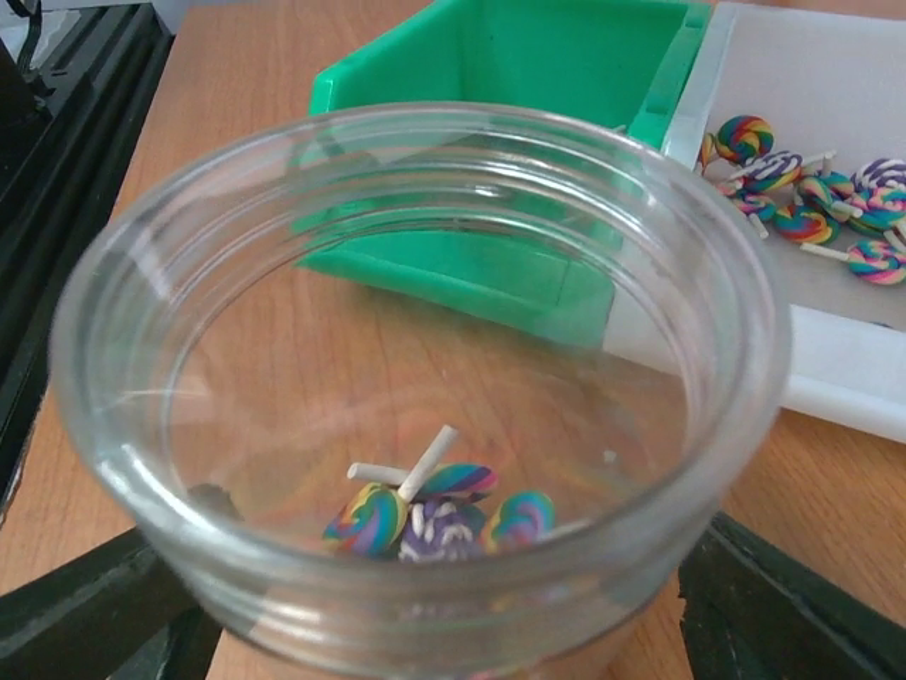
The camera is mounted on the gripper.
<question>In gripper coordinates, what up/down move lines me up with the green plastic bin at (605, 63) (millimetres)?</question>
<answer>Up: 77 millimetres</answer>
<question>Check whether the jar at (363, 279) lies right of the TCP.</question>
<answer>No</answer>
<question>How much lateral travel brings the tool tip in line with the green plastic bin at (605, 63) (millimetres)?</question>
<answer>Right: 69 millimetres</answer>
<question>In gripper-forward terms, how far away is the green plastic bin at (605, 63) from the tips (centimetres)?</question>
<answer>Roughly 23.4 centimetres</answer>
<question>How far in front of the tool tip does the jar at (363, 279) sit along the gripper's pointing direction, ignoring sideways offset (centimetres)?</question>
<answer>Roughly 11.8 centimetres</answer>
